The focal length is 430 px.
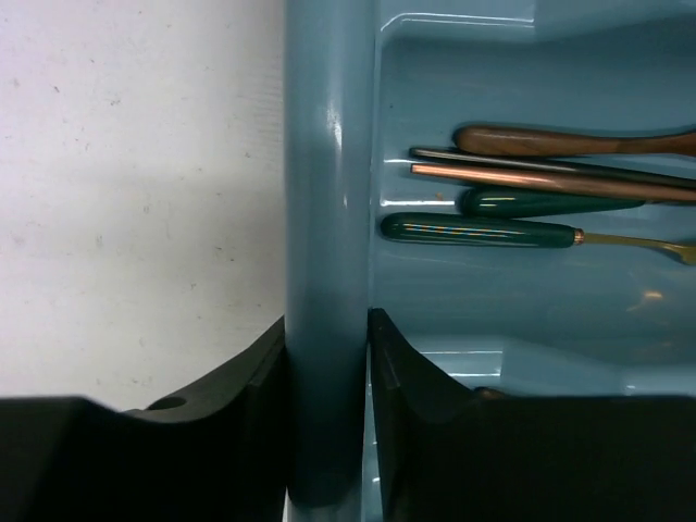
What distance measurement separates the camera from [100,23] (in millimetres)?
168

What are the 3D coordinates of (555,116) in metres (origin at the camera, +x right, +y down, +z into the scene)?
(0.082, -0.059, 0.171)

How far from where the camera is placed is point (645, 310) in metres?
0.19

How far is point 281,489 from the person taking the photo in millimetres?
98

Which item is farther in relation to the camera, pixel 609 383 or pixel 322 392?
pixel 609 383

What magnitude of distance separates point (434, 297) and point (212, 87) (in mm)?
128

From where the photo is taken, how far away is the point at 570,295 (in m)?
0.19

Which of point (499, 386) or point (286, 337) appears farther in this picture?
point (499, 386)

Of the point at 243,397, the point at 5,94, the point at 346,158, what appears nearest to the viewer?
the point at 243,397

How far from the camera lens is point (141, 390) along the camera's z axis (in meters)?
0.20

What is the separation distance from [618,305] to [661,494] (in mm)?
191

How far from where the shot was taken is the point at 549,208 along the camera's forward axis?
0.18m

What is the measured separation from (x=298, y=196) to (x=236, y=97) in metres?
0.10

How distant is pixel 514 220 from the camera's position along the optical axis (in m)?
0.18

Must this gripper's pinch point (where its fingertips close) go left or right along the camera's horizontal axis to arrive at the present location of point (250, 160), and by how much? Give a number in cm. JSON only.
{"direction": "left", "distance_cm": 3.7}

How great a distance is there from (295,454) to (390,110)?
0.421 feet

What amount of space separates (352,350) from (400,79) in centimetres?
11.3

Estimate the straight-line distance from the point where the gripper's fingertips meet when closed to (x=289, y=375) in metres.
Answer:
0.04

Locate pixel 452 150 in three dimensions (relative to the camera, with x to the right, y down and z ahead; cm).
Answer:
(4.1, -4.6, 17.3)

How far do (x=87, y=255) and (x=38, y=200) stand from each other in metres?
0.03

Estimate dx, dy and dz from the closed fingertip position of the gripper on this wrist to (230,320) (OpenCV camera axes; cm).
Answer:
(-5.0, 0.7, 4.7)

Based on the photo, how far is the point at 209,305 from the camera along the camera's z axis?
19.4cm

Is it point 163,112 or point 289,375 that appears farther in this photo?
point 163,112

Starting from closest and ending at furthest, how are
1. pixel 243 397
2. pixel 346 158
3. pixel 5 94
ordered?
1. pixel 243 397
2. pixel 346 158
3. pixel 5 94

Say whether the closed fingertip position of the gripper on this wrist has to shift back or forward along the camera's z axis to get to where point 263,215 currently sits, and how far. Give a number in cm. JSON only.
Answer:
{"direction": "forward", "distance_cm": 3.8}

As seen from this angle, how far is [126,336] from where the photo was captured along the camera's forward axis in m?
0.20

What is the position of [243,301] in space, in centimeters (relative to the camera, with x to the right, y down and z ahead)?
(-4.9, 1.7, 19.5)
